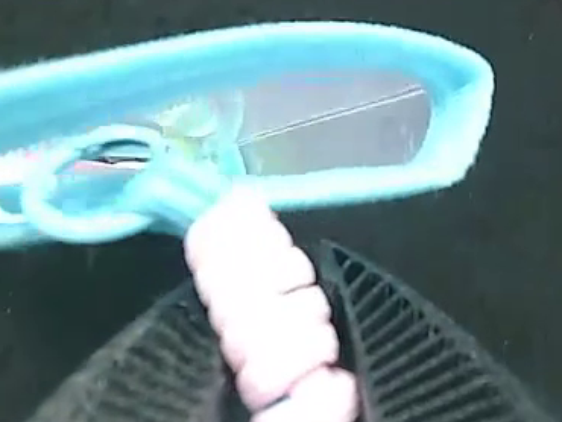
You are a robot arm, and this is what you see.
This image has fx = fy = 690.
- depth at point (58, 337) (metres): 0.290
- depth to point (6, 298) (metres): 0.290
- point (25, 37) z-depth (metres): 0.329
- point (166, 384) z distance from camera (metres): 0.095
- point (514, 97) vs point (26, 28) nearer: point (26, 28)
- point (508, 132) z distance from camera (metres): 0.374
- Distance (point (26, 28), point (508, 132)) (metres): 0.253
